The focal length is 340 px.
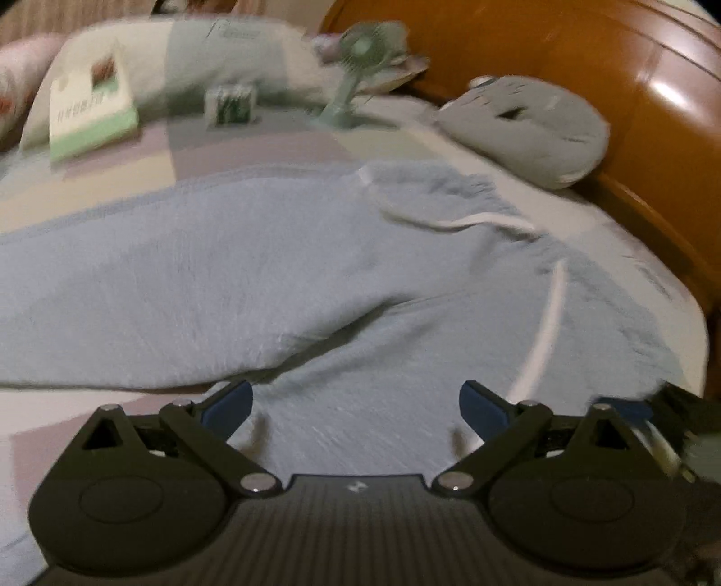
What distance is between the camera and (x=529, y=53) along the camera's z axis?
574 millimetres

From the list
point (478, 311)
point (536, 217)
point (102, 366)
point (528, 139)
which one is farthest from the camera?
point (528, 139)

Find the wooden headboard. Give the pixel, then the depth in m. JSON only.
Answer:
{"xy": [586, 67], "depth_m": 0.477}

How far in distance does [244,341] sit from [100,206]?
260mm

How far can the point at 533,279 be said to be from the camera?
280 millimetres

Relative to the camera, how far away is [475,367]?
0.21 meters

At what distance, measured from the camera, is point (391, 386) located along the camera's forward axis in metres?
0.19

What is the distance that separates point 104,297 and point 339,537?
0.773 ft

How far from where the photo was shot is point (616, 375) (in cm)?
22.5

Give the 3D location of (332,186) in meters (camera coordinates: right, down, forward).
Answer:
(-0.024, -0.124, 0.342)

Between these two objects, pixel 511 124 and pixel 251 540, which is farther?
pixel 511 124

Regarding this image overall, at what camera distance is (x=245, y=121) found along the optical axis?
18.80 inches

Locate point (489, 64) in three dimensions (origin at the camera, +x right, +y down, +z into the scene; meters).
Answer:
(0.357, -0.637, 0.673)

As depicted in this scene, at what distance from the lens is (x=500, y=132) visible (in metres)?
0.53

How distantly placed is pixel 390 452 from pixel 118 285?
218 mm

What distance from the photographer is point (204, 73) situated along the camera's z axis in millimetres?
466

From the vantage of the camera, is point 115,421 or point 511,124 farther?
point 511,124

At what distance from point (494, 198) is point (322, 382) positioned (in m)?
0.34
